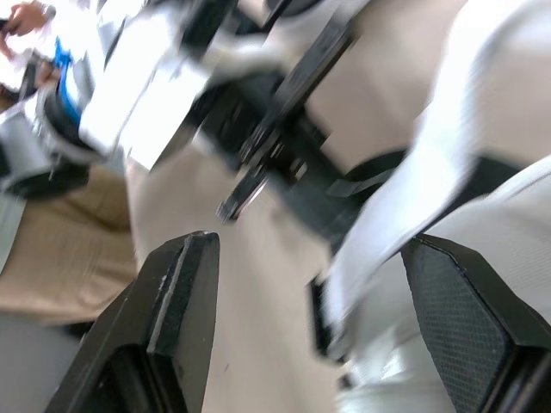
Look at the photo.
**Does the camera see the point at (520, 306) from a shorter distance than the point at (133, 218)?**
Yes.

**Compare the depth of the point at (102, 286) and the point at (258, 282); which is closer to the camera?**
The point at (258, 282) is in front.

**what is distance of the point at (20, 189) to the camera
A rough figure will do.**
That's 27 cm.

**Is the point at (258, 24) farther from the camera than the point at (158, 139), or is it the other way around?**
The point at (258, 24).

**how far the point at (20, 189) from the point at (520, 306)
A rough figure will do.**
It comes to 33 cm.

